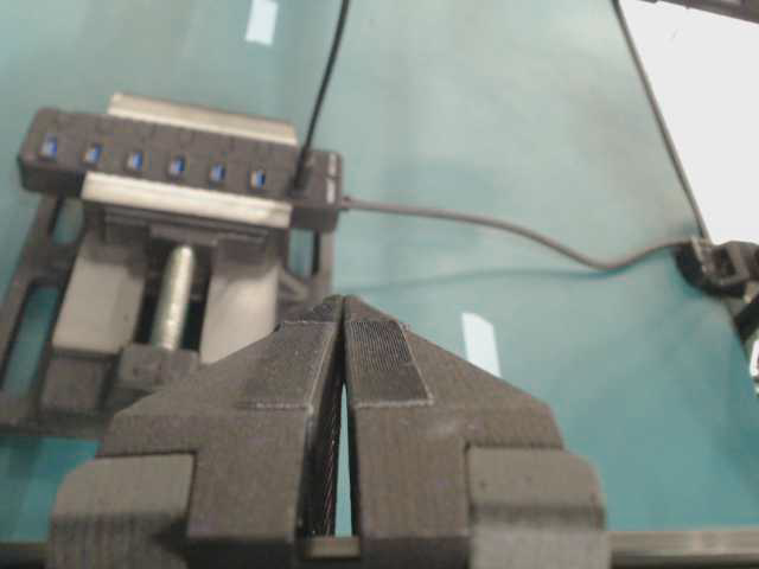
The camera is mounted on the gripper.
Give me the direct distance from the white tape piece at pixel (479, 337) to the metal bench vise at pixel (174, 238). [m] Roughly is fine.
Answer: 0.18 metres
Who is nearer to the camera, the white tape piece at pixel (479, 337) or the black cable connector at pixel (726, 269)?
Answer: the white tape piece
